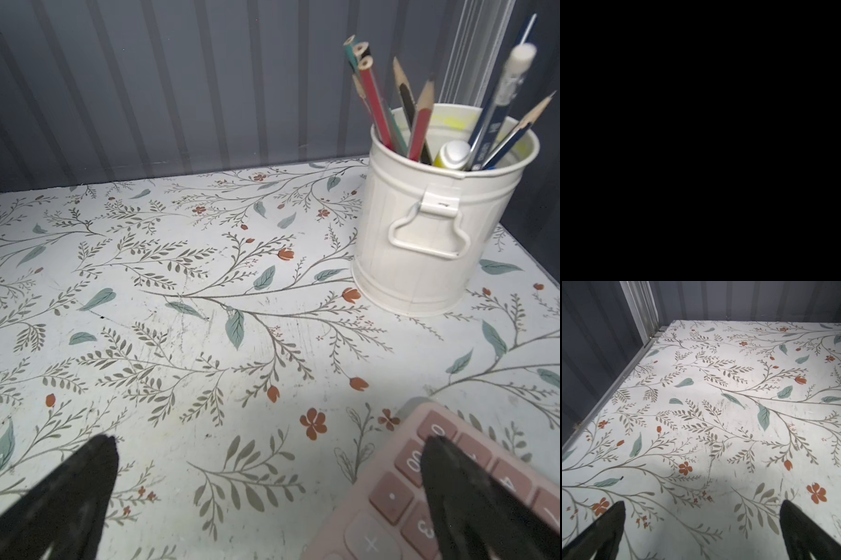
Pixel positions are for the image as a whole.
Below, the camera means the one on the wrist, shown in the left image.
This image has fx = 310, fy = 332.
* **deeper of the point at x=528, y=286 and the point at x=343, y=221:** the point at x=343, y=221
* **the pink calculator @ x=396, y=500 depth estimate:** 6 in
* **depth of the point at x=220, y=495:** 7 in
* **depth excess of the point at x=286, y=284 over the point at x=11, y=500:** 4 in
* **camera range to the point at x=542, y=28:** 13 in
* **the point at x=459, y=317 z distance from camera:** 10 in
